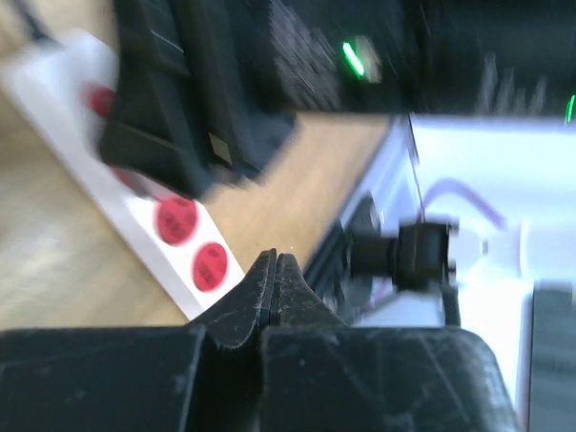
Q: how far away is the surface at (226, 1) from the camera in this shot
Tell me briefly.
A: Maybe 108 mm.
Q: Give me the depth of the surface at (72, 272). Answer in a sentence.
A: Its depth is about 215 mm.
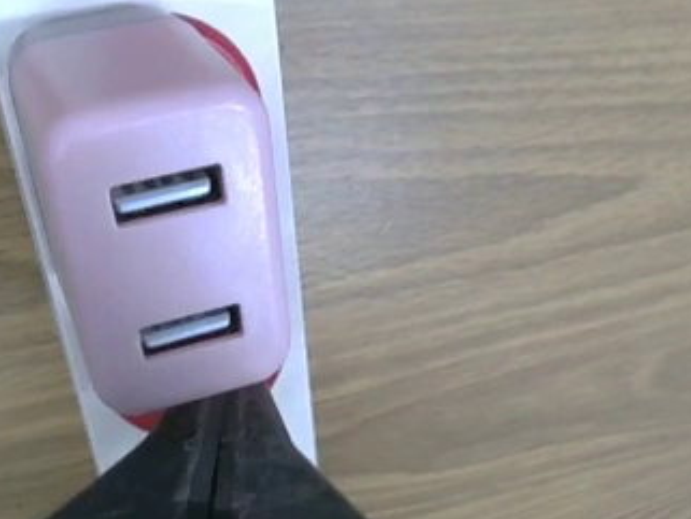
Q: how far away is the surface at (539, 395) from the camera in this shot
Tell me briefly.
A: Maybe 249 mm.
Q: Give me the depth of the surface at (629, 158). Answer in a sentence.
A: Its depth is about 224 mm.
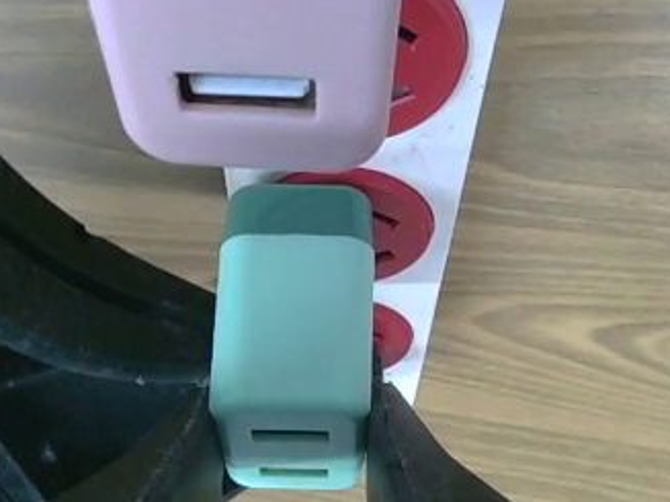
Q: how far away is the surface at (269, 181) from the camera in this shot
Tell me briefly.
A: Maybe 155 mm.
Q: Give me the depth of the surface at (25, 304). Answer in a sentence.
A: Its depth is about 137 mm.
